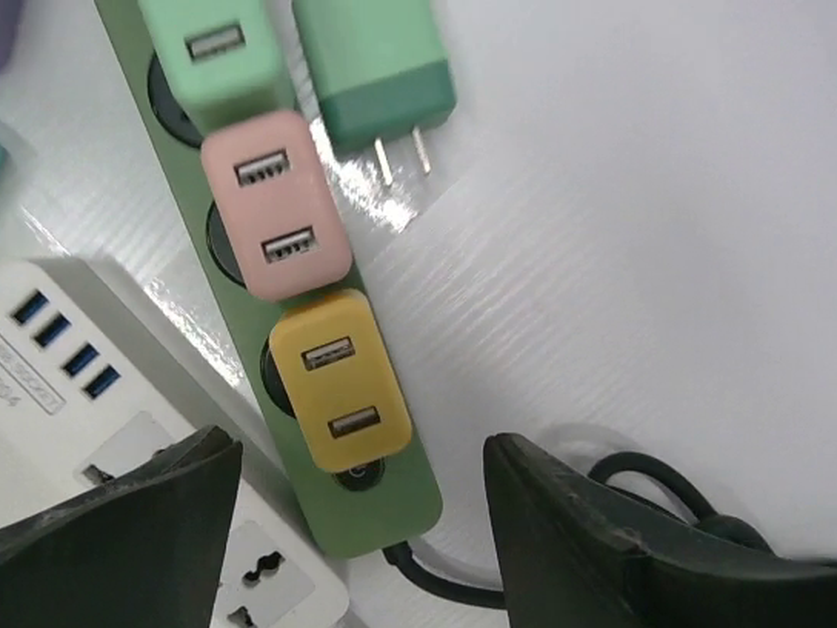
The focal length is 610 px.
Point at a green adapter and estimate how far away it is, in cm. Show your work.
Location: (217, 46)
Endpoints: (166, 71), (275, 34)
Span in the image = √((275 − 166)² + (71 − 34)²) = 115 px
Physical span ≈ 2.5 cm
Depth = focal length × physical span ÷ span in the image = 610 × 2.5 ÷ 115 = 13.3 cm
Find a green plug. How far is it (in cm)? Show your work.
Location: (376, 53)
Endpoints: (318, 98), (448, 63)
Span in the image = √((448 − 318)² + (98 − 63)²) = 135 px
Physical span ≈ 4.0 cm
Depth = focal length × physical span ÷ span in the image = 610 × 4.0 ÷ 135 = 18.1 cm
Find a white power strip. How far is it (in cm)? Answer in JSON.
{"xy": [54, 353], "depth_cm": 18.8}
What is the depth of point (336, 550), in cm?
20.5
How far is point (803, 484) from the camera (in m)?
0.24
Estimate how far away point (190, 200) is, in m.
0.18
